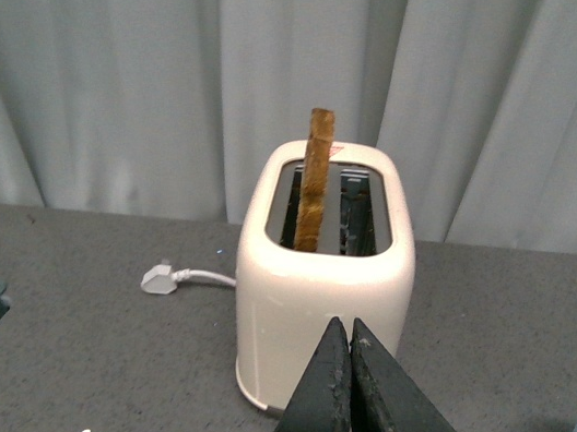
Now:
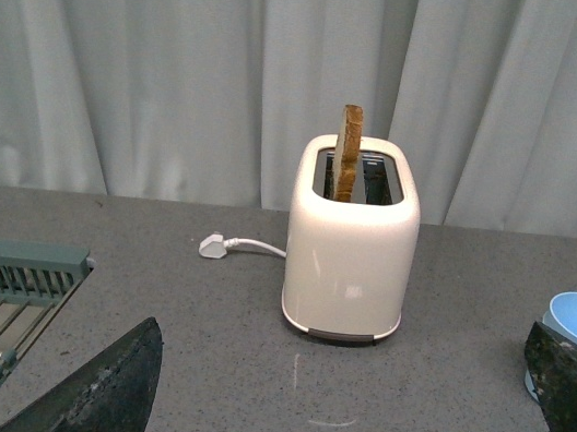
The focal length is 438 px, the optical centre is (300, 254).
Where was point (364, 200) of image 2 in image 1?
[338, 242]
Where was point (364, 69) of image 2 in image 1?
[346, 54]
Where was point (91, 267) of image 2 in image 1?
[7, 307]
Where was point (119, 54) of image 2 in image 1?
[39, 35]
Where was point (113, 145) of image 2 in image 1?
[45, 148]
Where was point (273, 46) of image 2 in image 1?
[230, 24]
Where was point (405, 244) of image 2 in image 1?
[395, 308]
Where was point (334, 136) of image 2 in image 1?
[306, 144]
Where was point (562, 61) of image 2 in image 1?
out of view
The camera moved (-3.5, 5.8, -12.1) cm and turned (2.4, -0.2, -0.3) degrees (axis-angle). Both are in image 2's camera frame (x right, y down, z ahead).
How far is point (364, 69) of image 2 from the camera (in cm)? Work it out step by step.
Same point in image 1: (346, 54)
Lens distortion: small
Corrected for the turn = (346, 54) rotated by (-2.4, 0.2, 0.3) degrees = (348, 76)
Disparity in x = 348 - 364 = -16 px
Pixels from centre = 348 - 300 = 48 px
Depth = (focal length × move right - pixels from centre × move ahead) / disparity = (438 × (-3.5) - 48 × (-12.1)) / (-16) = (-1533 - (-580.8)) / (-16) = -952.2 / (-16) = 59.5 cm
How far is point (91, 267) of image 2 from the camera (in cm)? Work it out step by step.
Same point in image 1: (7, 307)
Lens distortion: small
Corrected for the turn = (7, 307) rotated by (-2.4, 0.2, 0.3) degrees = (7, 324)
Disparity in x = 7 - 91 = -84 px
Pixels from centre = 7 - 300 = -293 px
Depth = (focal length × move right - pixels from centre × move ahead) / disparity = (438 × (-3.5) - (-293) × (-12.1)) / (-84) = (-1533 - 3545.3) / (-84) = -5078.3 / (-84) = 60.5 cm
